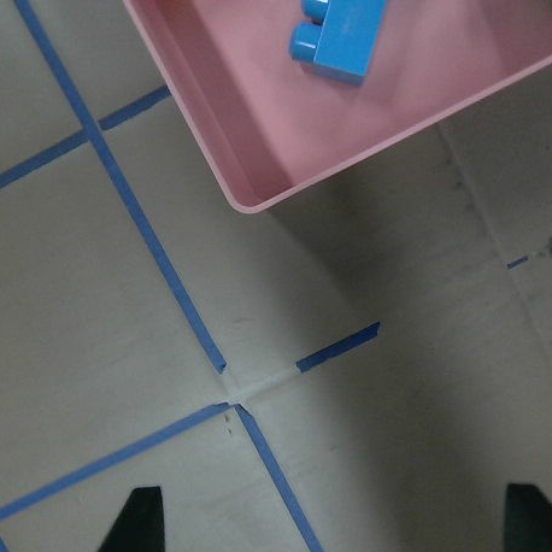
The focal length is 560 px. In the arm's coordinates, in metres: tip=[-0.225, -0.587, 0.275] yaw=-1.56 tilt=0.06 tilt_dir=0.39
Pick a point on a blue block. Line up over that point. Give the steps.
Blue block: at (336, 42)
Where the gripper would land: (319, 341)
Gap right in the image ≈ 0.014 m
Gap up in the image ≈ 0.215 m
Image right, in the arm's axes = (cos(yaw), sin(yaw)) = (cos(-1.56), sin(-1.56)) = (0.011, -1.000)
Image up, in the arm's axes = (-sin(yaw), cos(yaw)) = (1.000, 0.011)
Move = gap right × image right + gap up × image up = 0.014 × (0.011, -1.000) + 0.215 × (1.000, 0.011) = (0.215, -0.012) m
Goal = tip + move = (-0.225, -0.587) + (0.215, -0.012) = (-0.010, -0.599) m
Length of the move = √(0.215² + (-0.012)²) = 0.215 m
Lined up to begin with (within 0.02 m)? 0.215 ≥ 0.02, so no
